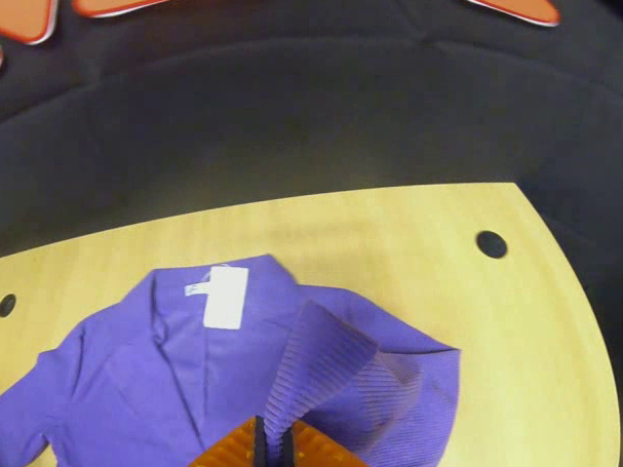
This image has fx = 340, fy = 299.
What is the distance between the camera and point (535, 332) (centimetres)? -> 35.5cm
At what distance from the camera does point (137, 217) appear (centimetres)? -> 47.9cm
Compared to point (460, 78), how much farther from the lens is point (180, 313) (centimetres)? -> 7.1cm
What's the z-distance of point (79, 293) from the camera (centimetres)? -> 41.4cm
